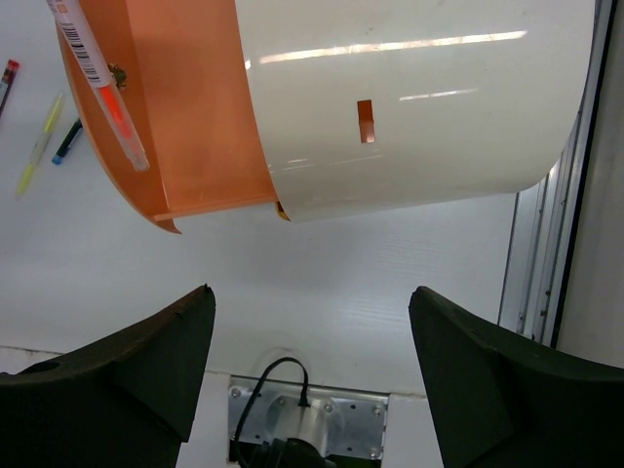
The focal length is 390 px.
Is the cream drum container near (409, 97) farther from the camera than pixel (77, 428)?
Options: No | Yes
Yes
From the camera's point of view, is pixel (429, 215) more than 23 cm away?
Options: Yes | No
Yes
